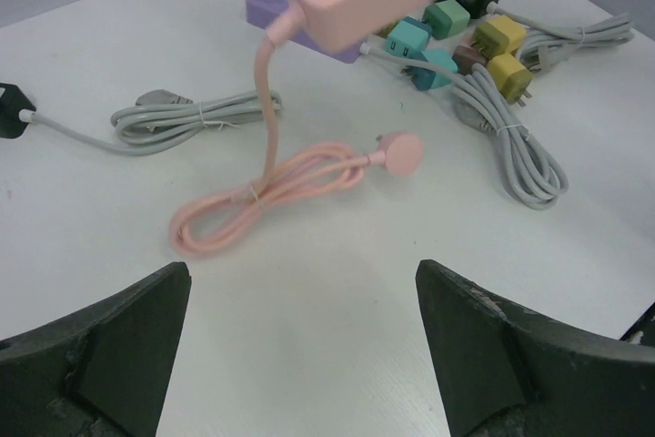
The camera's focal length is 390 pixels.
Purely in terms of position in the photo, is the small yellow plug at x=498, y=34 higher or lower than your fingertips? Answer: higher
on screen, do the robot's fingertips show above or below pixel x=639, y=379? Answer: above
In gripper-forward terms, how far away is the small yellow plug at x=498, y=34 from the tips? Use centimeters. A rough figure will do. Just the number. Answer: 36
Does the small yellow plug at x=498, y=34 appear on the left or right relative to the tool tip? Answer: right
